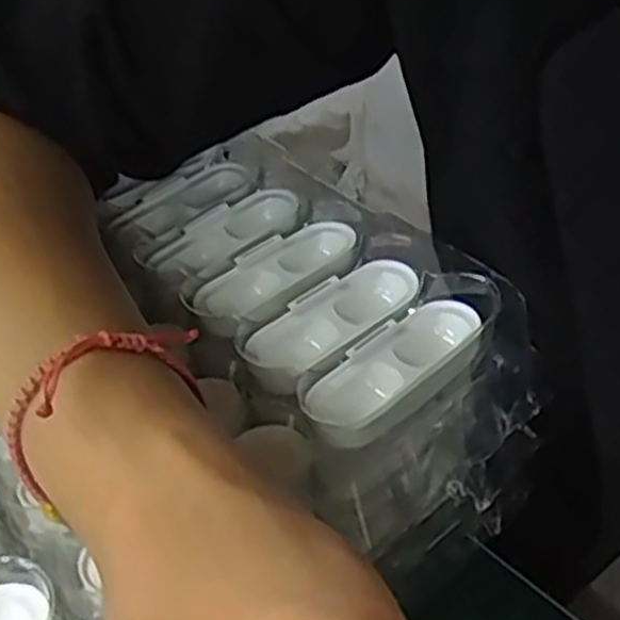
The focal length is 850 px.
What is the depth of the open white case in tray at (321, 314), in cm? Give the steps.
Edges: (257, 364), (406, 265)
Physical size ≈ 6.0 cm
Apparent size = √((406 - 257)² + (364 - 265)²) = 179 px
Depth = focal length × physical size / apparent size = 850 × 6.0 / 179 = 28.5 cm
